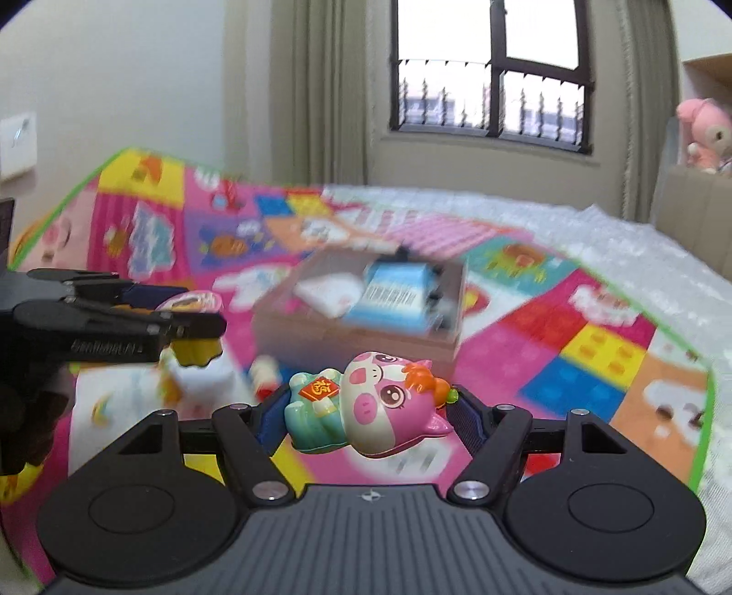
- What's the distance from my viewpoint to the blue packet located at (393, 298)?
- 31.6 cm
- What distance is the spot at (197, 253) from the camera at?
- 58.3 cm
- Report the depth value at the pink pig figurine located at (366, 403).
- 11.0 cm
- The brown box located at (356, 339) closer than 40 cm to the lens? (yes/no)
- yes
